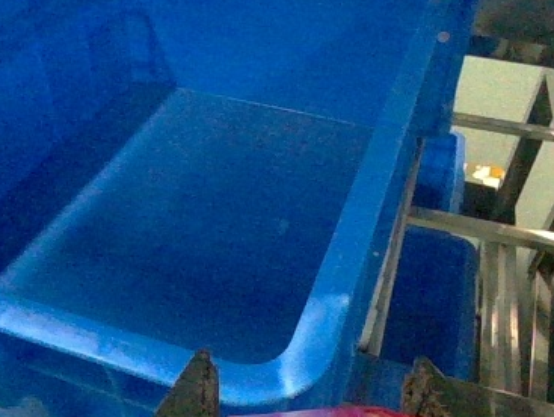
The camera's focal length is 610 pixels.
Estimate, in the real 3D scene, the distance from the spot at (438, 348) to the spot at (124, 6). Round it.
0.56 m
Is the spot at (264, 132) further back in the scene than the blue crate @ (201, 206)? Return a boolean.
true
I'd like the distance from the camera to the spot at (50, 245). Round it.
0.46 m
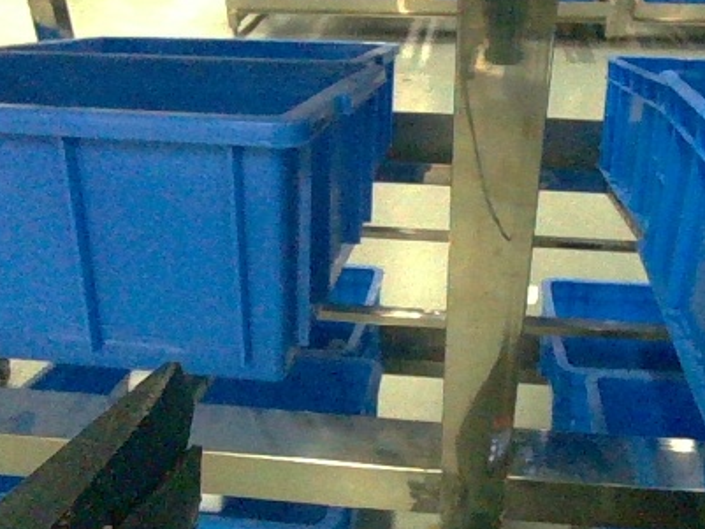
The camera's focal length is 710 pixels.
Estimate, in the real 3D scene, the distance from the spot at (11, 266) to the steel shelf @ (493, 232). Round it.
0.32 m
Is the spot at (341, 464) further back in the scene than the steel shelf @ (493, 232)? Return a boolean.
true
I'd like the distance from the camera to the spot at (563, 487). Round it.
0.40 m
